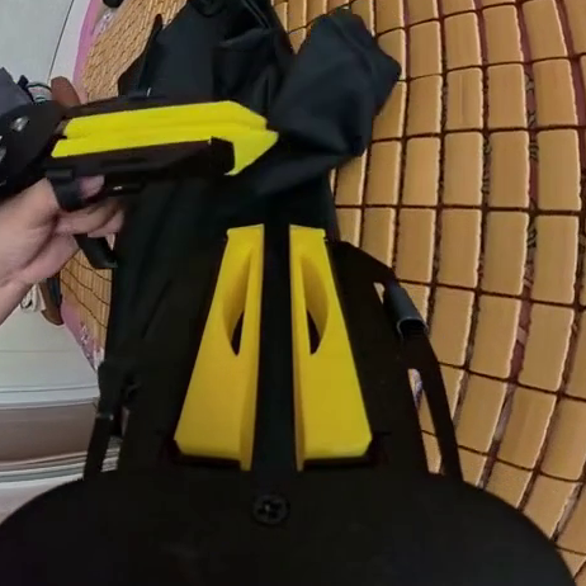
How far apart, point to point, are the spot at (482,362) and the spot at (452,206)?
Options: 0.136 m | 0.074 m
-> 0.074 m
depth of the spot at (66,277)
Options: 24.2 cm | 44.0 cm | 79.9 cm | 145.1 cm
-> 79.9 cm
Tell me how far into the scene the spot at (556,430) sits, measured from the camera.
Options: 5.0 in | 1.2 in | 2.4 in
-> 5.0 in
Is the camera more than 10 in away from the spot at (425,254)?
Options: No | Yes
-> No
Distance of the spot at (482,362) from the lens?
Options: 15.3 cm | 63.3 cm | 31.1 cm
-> 15.3 cm
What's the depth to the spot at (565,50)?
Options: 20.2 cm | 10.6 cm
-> 10.6 cm
